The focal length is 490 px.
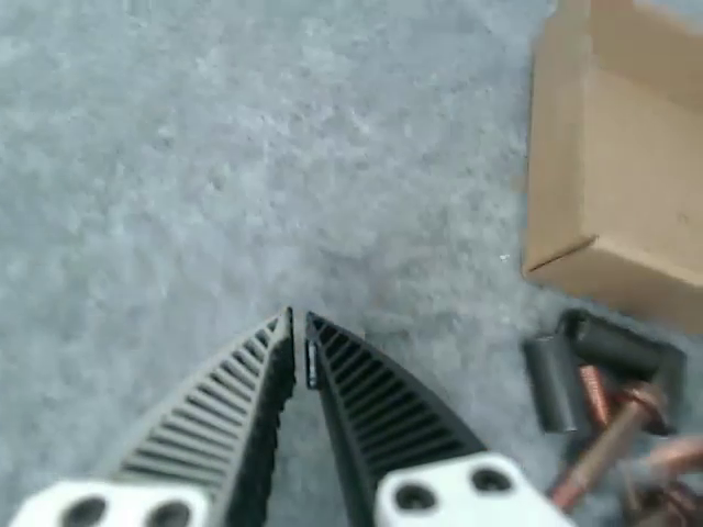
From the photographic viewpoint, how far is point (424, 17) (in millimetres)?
273

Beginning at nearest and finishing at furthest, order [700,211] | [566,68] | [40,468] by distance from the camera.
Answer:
[40,468]
[566,68]
[700,211]

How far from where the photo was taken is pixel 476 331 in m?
0.189

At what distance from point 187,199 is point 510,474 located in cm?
14.7

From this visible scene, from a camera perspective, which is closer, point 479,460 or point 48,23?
point 479,460

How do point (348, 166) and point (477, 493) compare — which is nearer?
point (477, 493)

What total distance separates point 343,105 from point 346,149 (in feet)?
0.084

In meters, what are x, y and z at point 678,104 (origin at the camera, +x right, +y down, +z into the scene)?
(0.185, -0.091, 0.280)

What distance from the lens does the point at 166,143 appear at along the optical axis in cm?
19.2

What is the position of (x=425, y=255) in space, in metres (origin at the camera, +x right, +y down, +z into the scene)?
(0.030, -0.004, 0.199)

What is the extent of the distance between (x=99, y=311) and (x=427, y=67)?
0.192 meters

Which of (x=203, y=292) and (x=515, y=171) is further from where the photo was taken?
(x=515, y=171)

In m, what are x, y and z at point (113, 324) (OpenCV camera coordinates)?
(-0.074, 0.018, 0.156)

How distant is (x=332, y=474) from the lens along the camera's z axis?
6.00 inches

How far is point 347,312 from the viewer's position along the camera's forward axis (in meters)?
0.178

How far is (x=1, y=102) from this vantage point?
0.598ft

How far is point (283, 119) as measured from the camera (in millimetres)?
213

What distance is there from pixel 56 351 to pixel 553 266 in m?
0.172

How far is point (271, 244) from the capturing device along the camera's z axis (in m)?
0.183

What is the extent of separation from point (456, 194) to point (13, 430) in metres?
0.179

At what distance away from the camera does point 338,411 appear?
9.4cm

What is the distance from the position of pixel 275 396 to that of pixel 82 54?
17.6 cm

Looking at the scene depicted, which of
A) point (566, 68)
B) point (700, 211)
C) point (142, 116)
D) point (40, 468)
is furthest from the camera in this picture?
point (700, 211)
